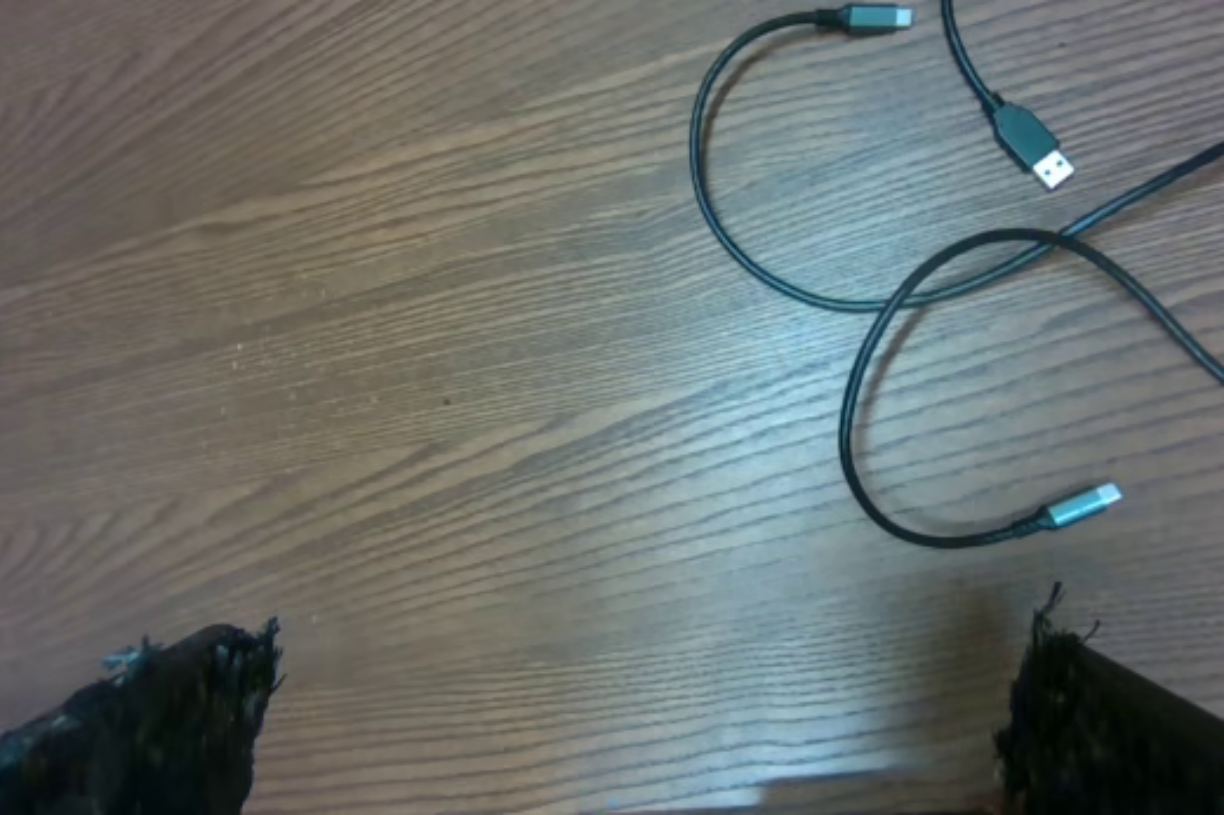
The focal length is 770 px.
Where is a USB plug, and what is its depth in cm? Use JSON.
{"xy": [1022, 133], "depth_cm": 32.1}
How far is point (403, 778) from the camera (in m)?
0.401
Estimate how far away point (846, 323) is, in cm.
34.6
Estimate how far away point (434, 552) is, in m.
0.402
